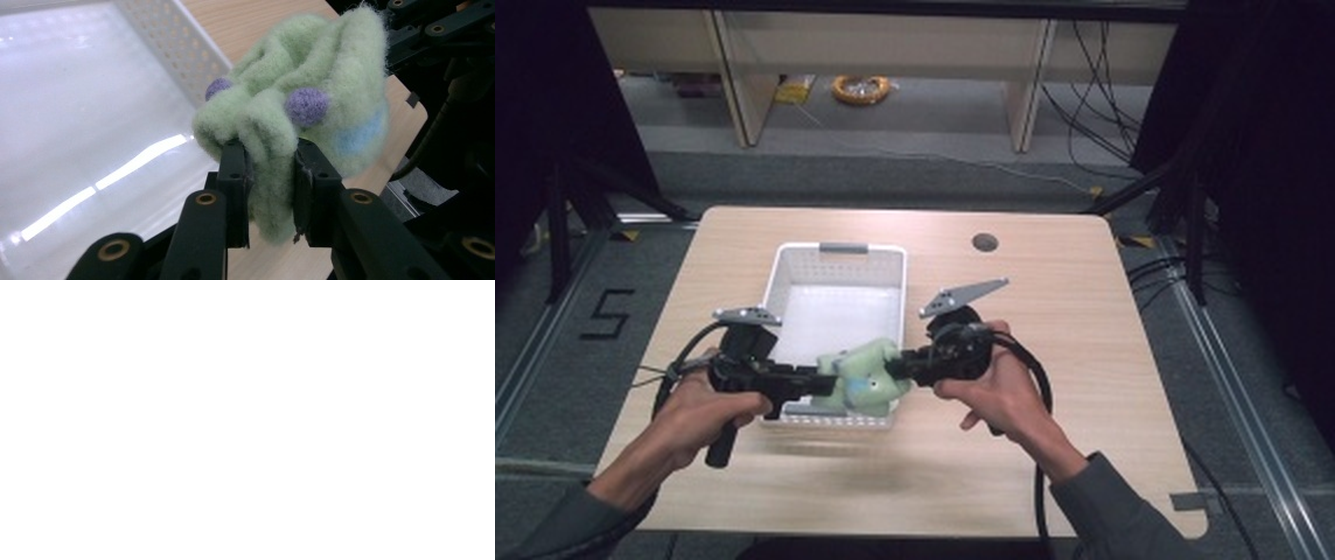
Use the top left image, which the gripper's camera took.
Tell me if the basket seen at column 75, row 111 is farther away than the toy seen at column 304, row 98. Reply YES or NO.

YES

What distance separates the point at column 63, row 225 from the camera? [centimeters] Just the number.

18.7

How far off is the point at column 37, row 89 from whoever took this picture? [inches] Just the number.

8.8

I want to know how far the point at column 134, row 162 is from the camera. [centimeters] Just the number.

23.0

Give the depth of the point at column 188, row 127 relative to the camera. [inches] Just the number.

10.6

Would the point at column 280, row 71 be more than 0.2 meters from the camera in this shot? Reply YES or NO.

NO

